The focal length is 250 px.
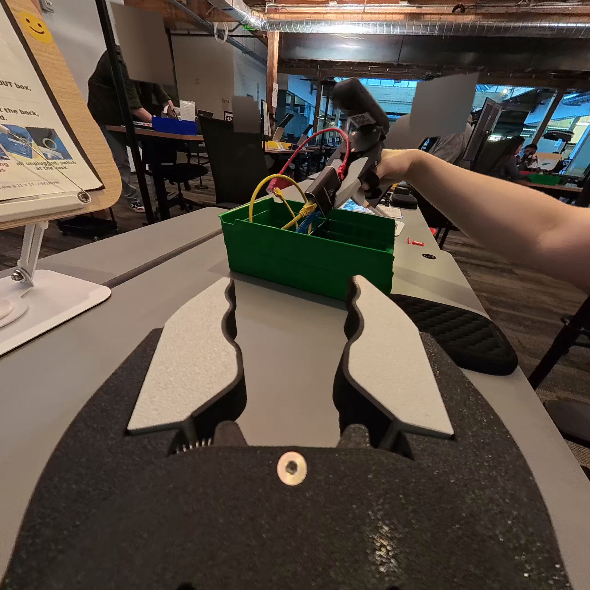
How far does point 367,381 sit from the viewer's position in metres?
0.072

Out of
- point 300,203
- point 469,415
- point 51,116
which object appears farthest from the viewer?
point 300,203

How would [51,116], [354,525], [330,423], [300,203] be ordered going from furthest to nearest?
[300,203], [51,116], [330,423], [354,525]

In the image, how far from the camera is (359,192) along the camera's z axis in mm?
422

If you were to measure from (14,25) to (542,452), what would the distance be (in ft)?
2.154

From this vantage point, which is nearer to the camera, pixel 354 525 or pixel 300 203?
pixel 354 525

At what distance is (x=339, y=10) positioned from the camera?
424.0cm

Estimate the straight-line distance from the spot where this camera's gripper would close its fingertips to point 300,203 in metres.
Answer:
0.446

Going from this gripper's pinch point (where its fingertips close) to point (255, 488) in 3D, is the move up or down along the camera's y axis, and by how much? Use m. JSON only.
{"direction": "down", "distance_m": 0.045}

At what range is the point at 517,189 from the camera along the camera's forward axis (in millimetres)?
371

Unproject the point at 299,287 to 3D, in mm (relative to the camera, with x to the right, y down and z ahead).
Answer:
(8, -13, 426)

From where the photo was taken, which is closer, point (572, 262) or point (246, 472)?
point (246, 472)

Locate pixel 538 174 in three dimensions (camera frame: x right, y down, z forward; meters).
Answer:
(3.243, -1.612, 3.301)

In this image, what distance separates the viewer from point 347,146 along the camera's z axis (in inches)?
16.51

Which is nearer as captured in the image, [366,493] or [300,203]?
[366,493]

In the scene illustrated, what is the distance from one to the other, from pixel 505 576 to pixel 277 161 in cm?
516.4

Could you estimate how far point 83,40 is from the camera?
3.631 metres

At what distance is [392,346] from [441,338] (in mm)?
292

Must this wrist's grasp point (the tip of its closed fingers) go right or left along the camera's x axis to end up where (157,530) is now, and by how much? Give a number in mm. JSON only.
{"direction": "left", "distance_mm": 22}

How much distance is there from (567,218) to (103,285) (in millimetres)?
671

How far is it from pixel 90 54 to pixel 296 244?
19.002ft

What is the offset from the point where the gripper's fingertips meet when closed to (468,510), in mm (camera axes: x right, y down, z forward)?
(32, 47, -100)

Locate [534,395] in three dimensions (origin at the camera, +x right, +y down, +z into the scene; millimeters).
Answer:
(274, 115, 283)

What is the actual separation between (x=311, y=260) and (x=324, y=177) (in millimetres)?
136

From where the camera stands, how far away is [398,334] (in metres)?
0.089

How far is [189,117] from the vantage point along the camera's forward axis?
2075 mm

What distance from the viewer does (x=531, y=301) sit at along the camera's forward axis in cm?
197.8
